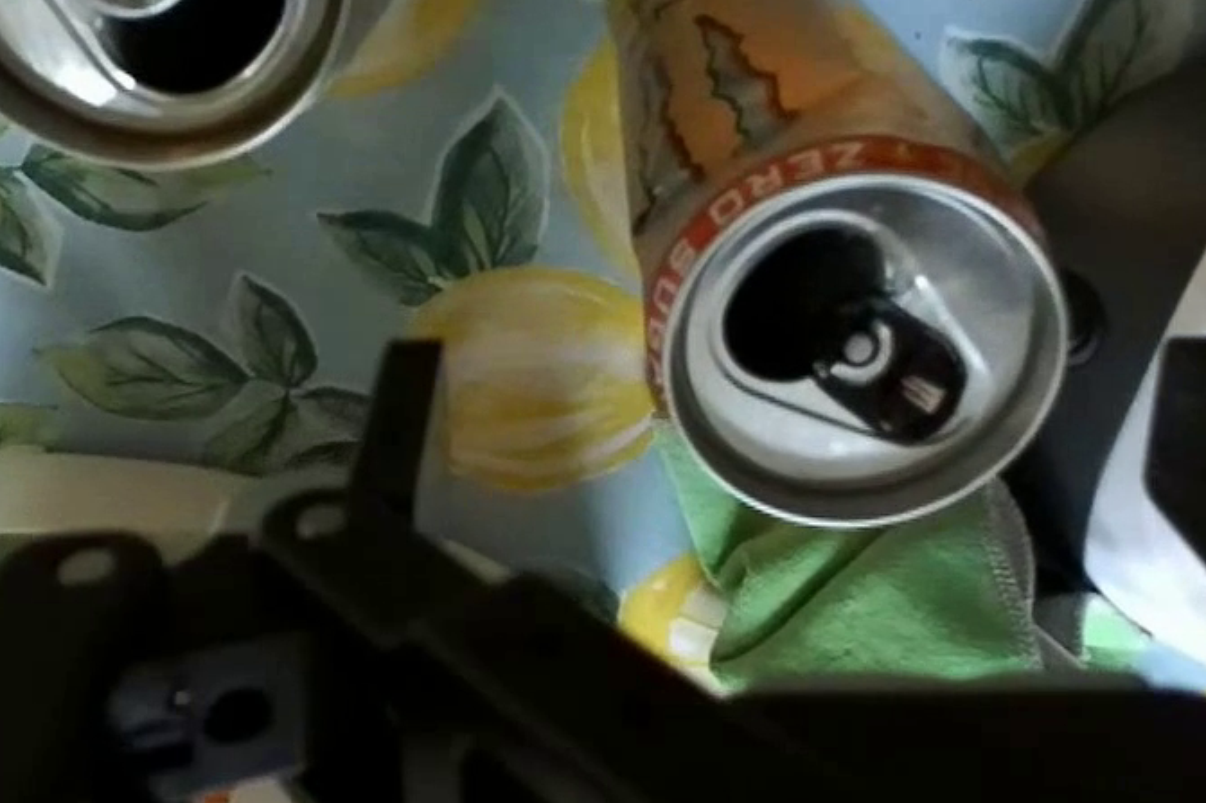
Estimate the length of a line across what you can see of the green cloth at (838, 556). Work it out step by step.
Real size: about 8.9 cm
Opposite edges: (698, 562), (1031, 549)
Size in the image = sqrt((1031 - 698)^2 + (562 - 549)^2) = 333 px
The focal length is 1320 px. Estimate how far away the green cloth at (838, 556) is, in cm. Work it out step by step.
Distance from the camera = focal length * real size / size in the image = 1320 * 8.9 / 333 = 35.3 cm
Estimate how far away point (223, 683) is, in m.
0.113
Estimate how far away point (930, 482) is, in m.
0.183
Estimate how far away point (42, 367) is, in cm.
35.1
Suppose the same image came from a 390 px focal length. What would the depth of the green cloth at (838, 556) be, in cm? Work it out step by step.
Distance from the camera = focal length * real size / size in the image = 390 * 8.9 / 333 = 10.4 cm
